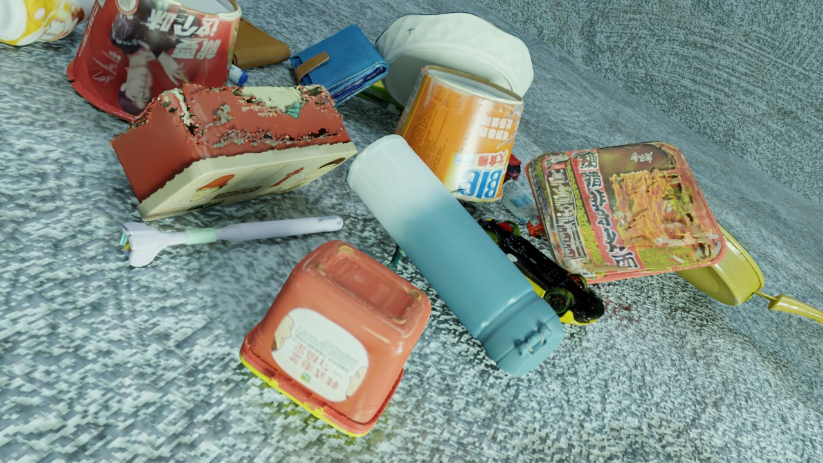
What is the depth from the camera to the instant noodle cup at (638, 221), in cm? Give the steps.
Opposite edges: (543, 223), (706, 199)
Real span across the view ≈ 18.3 cm
Span in pixels = sqrt((706 - 543)^2 + (223 - 199)^2) = 165 px
Focal length ≈ 590 px
Depth = focal length * real span / span in pixels = 590 * 18.3 / 165 = 65.4 cm
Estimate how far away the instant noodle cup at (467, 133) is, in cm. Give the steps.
Opposite edges: (487, 80), (458, 199)
Real span across the view ≈ 13.9 cm
Span in pixels = sqrt((487 - 458)^2 + (199 - 80)^2) = 122 px
Depth = focal length * real span / span in pixels = 590 * 13.9 / 122 = 67.2 cm
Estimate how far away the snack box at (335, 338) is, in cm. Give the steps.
Opposite edges: (387, 267), (295, 402)
Real span across the view ≈ 9.6 cm
Span in pixels = sqrt((387 - 295)^2 + (402 - 267)^2) = 163 px
Depth = focal length * real span / span in pixels = 590 * 9.6 / 163 = 34.7 cm
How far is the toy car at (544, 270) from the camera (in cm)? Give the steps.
Opposite edges: (505, 221), (592, 322)
Real span across the view ≈ 12.9 cm
Span in pixels = sqrt((592 - 505)^2 + (322 - 221)^2) = 133 px
Depth = focal length * real span / span in pixels = 590 * 12.9 / 133 = 57.2 cm
